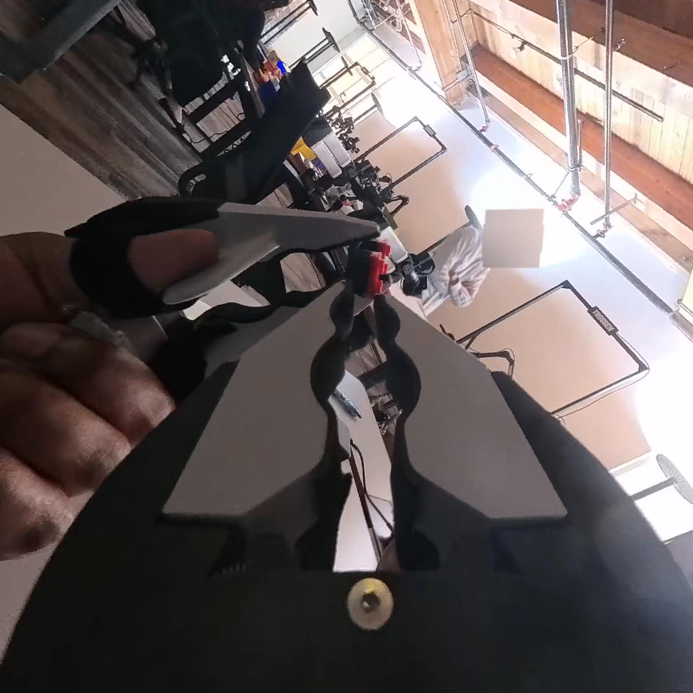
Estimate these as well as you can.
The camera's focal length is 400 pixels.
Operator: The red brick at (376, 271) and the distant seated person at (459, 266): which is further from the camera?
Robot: the distant seated person
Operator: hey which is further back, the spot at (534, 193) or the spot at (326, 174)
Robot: the spot at (534, 193)
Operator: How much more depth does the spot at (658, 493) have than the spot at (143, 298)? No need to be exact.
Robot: 2.9 m
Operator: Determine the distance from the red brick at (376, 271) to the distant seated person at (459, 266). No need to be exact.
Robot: 2.6 m
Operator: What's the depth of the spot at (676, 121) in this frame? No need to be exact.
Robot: 3.1 m
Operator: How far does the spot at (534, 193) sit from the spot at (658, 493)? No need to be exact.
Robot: 3.4 m
